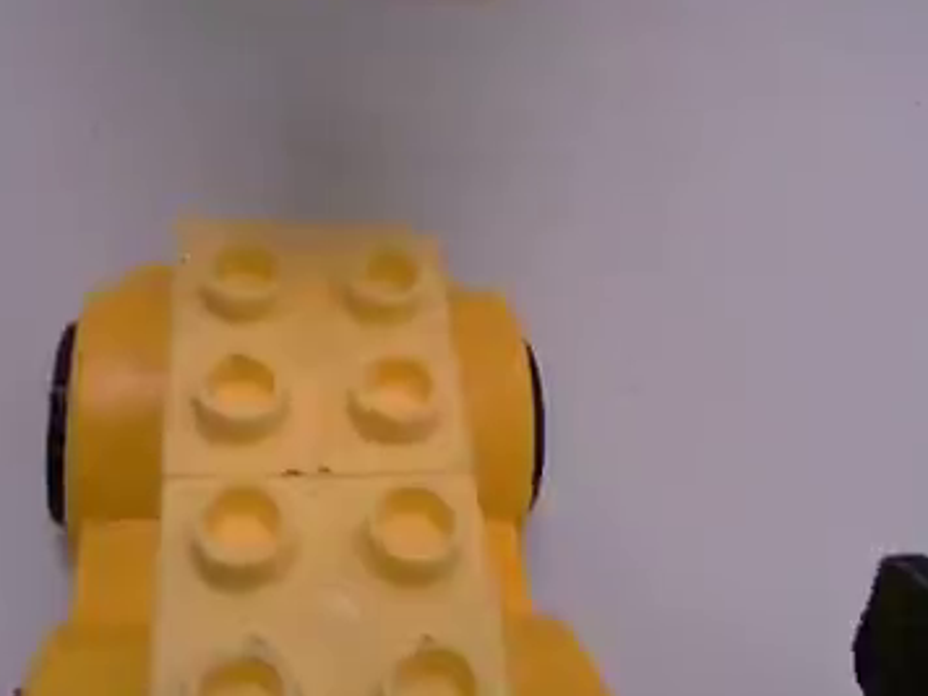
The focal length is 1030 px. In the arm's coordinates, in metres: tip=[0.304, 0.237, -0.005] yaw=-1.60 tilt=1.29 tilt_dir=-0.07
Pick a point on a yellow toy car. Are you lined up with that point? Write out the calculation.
Yellow toy car: pixel (303, 663)
Going straight down, the gripper lands at: (378, 628)
Offset right in the picture ~ -0.007 m
Offset up in the picture ~ -0.003 m
Picture right, in the arm's axes = (cos(yaw), sin(yaw)) = (cos(-1.60), sin(-1.60)) = (-0.029, -1.000)
Picture up, in the arm's axes = (-sin(yaw), cos(yaw)) = (1.000, -0.029)
Move = offset right * picture right + offset up * picture up = -0.007 * (-0.029, -1.000) + (-0.003) * (1.000, -0.029) = (-0.003, 0.007) m
New position = tip + move = (0.304, 0.237) + (-0.003, 0.007) = (0.301, 0.244) m
Distance to move = sqrt((-0.003)**2 + 0.007**2) = 0.008 m
Lined up (within 0.02 m)? 0.008 < 0.02, so yes
